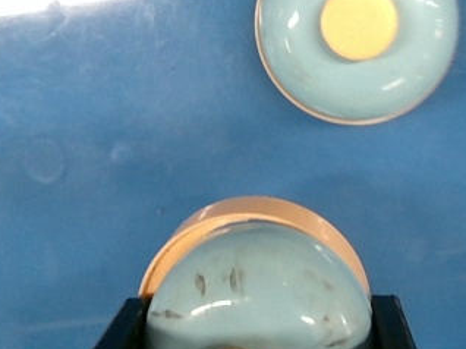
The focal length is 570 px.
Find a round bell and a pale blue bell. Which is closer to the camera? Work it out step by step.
Round bell: at (355, 22), depth ≈ 14.6 cm
Pale blue bell: at (251, 339), depth ≈ 12.1 cm
Comparison: 12.1 < 14.6
Answer: pale blue bell
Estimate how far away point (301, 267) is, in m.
0.127
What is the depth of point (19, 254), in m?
0.212
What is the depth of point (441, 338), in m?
0.202
